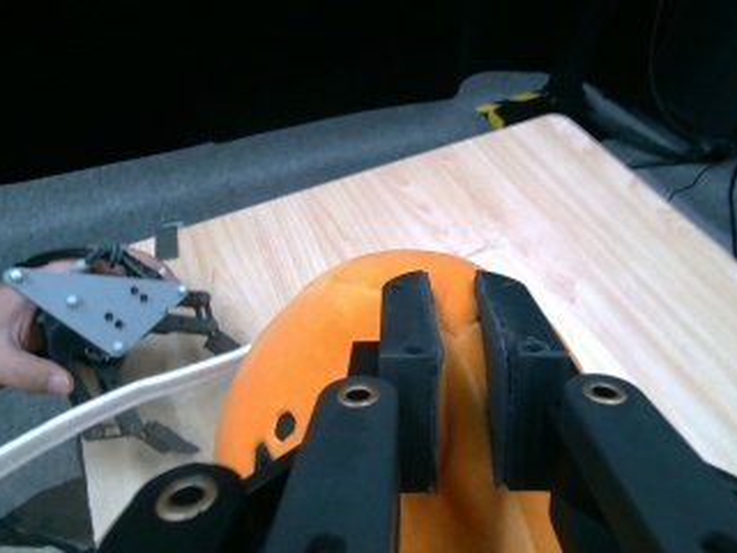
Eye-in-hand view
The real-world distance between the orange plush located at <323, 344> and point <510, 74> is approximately 6.1 ft.
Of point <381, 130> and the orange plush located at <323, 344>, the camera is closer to the orange plush located at <323, 344>.
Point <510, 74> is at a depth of 5.7 ft.
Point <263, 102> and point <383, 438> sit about 5.0 ft from each other.
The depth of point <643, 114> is 5.1 ft.
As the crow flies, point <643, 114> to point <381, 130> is 2.8 ft.
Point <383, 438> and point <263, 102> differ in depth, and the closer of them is point <383, 438>.
